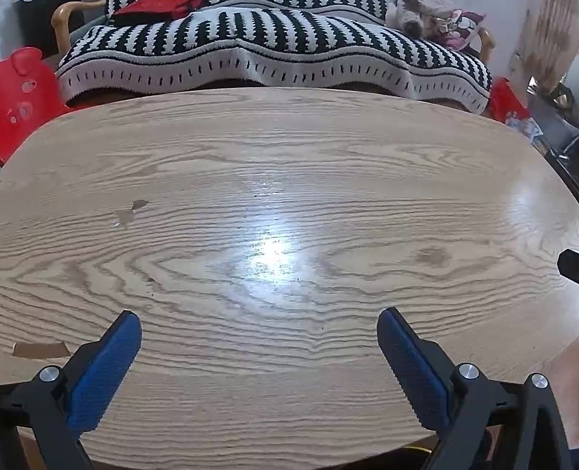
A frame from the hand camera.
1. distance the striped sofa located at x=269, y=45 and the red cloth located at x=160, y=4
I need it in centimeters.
About 48.7cm.
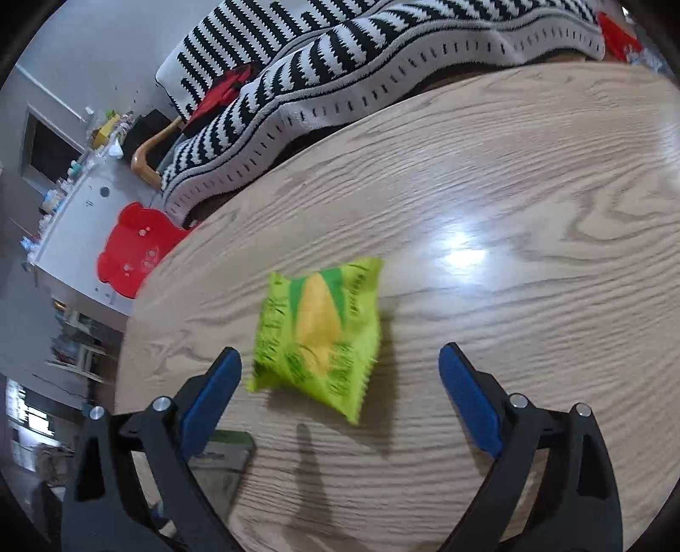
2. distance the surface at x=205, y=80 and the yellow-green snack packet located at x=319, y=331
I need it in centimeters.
About 129.9cm.
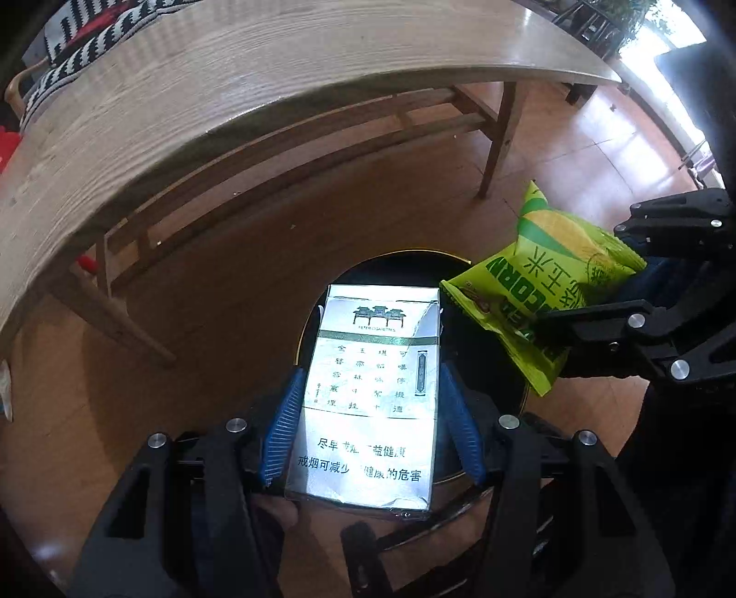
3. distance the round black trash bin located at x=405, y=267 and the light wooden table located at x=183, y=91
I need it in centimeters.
About 25.4cm.
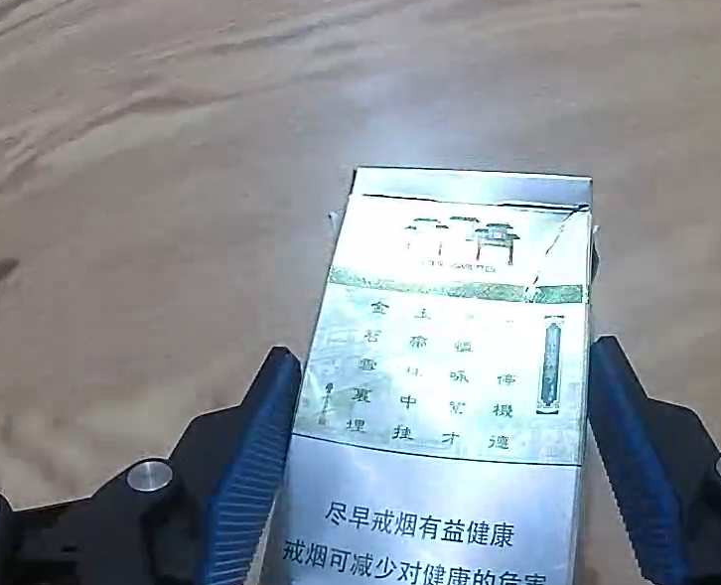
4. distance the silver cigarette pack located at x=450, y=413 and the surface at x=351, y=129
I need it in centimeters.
About 16.7cm.
